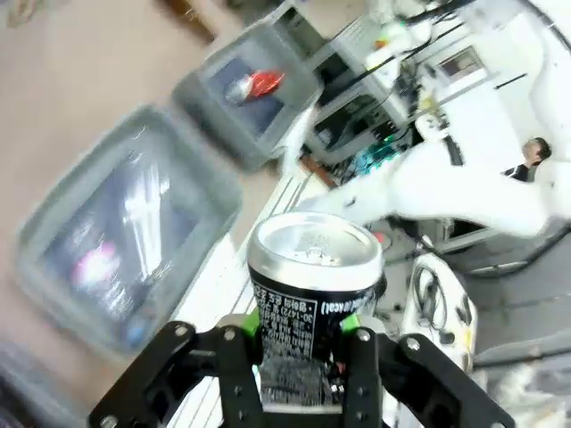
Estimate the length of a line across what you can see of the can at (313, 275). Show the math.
Real span ≈ 5.7 cm
Endpoints: (306, 359), (319, 213)
Span in the image = √((319 − 306)² + (359 − 213)²) = 147 px
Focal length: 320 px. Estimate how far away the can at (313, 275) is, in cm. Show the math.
Depth = focal length × real span ÷ span in the image = 320 × 5.7 ÷ 147 = 12.4 cm
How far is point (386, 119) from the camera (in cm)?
186.2
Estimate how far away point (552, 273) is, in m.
1.64
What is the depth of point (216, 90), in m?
0.62
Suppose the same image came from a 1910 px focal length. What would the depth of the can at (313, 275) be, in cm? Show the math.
Depth = focal length × real span ÷ span in the image = 1910 × 5.7 ÷ 147 = 74.1 cm
